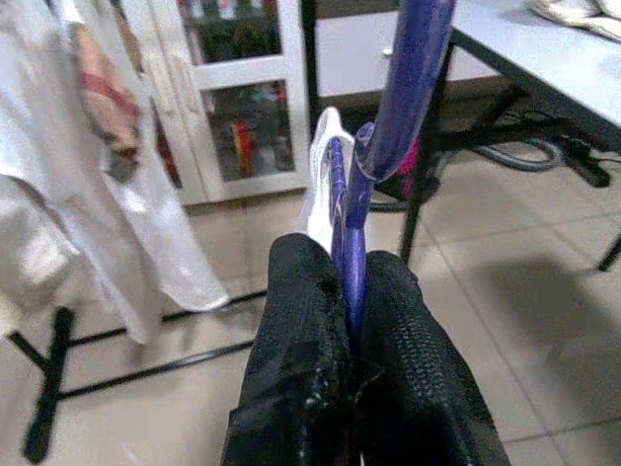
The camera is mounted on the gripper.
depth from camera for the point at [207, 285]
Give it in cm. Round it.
around 71 centimeters
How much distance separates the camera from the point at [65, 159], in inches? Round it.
around 20 inches
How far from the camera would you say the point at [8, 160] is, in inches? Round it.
around 17 inches
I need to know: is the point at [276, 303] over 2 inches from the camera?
yep
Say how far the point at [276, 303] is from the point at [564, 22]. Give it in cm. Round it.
around 51 centimeters
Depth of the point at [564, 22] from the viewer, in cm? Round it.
around 43 centimeters
